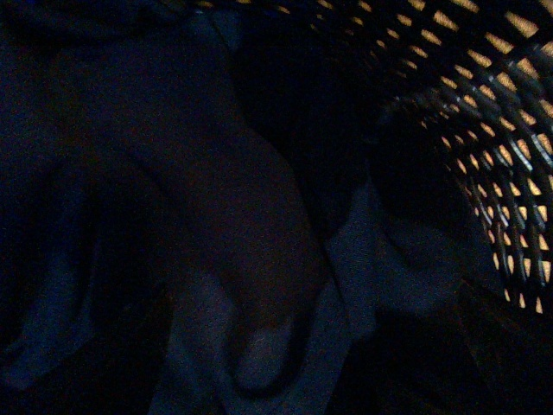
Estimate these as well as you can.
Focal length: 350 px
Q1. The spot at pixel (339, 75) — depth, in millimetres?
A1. It's 174 mm away.

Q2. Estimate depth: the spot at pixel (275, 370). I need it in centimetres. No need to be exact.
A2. Somewhere near 12 cm.

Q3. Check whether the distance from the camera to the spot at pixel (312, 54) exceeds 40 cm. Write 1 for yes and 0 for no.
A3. 0

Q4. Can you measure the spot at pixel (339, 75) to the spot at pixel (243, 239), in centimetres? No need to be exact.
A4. ~10 cm

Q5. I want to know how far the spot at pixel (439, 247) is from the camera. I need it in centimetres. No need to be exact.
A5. Roughly 15 cm.

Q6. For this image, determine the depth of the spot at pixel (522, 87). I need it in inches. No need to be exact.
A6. Its depth is about 5 in.

